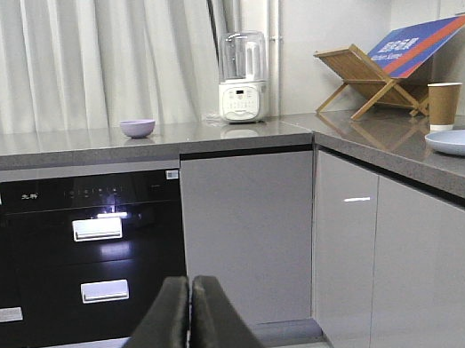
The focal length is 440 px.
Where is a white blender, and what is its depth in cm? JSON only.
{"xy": [243, 79], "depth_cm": 181.4}
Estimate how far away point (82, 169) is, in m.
1.46
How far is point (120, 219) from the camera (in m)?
1.52
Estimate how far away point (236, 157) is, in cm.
148.7
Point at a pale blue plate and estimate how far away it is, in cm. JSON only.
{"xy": [454, 143], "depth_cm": 102.2}
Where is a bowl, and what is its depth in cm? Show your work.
Pixel: (137, 129)
Opposite edges: (122, 130), (154, 127)
Size in the image = √((154 − 122)² + (130 − 127)²) = 32 px
Actual size ≈ 11.3 cm
Depth = focal length × actual size ÷ size in the image = 440 × 11.3 ÷ 32 = 155.4 cm
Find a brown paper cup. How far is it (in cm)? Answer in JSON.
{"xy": [443, 106], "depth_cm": 124.4}
